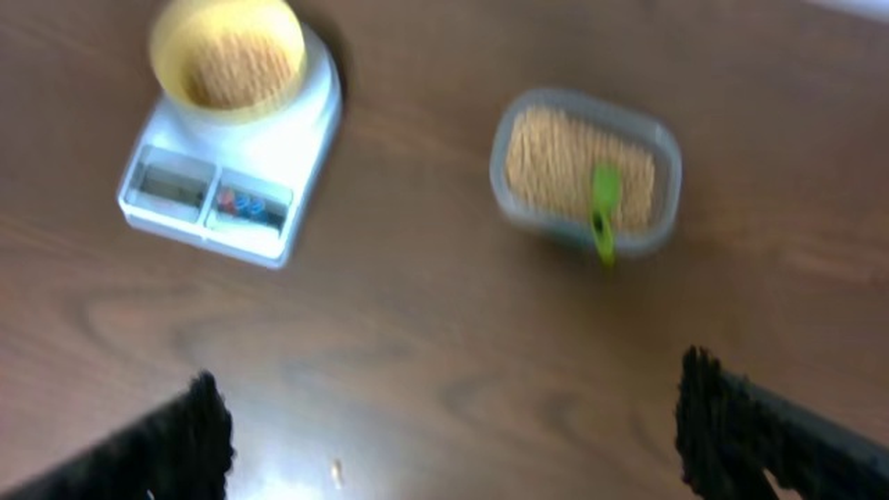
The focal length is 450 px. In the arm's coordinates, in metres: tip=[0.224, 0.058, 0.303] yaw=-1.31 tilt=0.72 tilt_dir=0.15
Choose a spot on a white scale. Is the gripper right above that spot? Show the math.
White scale: pixel (209, 167)
Spot straight below the gripper: (408, 389)
Offset right in the image ~ -0.183 m
Offset up in the image ~ 0.188 m
Image right, in the arm's axes = (cos(yaw), sin(yaw)) = (cos(-1.31), sin(-1.31)) = (0.258, -0.966)
Image up, in the arm's axes = (-sin(yaw), cos(yaw)) = (0.966, 0.258)
Move = offset right * image right + offset up * image up = -0.183 * (0.258, -0.966) + 0.188 * (0.966, 0.258) = (0.134, 0.225) m
New position = tip + move = (0.224, 0.058) + (0.134, 0.225) = (0.358, 0.283) m
Length of the move = sqrt(0.134**2 + 0.225**2) = 0.262 m
Lined up (within 0.02 m)? 0.262 >= 0.02, so no
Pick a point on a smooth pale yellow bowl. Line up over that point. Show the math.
Smooth pale yellow bowl: pixel (196, 21)
Spot straight below the gripper: (408, 389)
Offset right in the image ~ -0.189 m
Offset up in the image ~ 0.298 m
Image right, in the arm's axes = (cos(yaw), sin(yaw)) = (cos(-1.31), sin(-1.31)) = (0.258, -0.966)
Image up, in the arm's axes = (-sin(yaw), cos(yaw)) = (0.966, 0.258)
Move = offset right * image right + offset up * image up = -0.189 * (0.258, -0.966) + 0.298 * (0.966, 0.258) = (0.239, 0.259) m
New position = tip + move = (0.224, 0.058) + (0.239, 0.259) = (0.463, 0.317) m
Length of the move = sqrt(0.239**2 + 0.259**2) = 0.352 m
Lined up before the move (within 0.02 m)? 0.352 >= 0.02, so no
